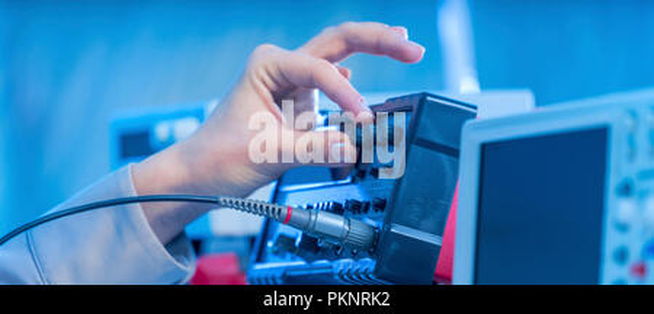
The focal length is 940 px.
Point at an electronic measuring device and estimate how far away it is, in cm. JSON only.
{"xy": [375, 207], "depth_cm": 73.7}
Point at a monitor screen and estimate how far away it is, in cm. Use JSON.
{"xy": [541, 208], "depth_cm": 60.9}
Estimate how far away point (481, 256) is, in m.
0.645
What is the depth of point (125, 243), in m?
0.860
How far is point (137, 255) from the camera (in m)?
0.860
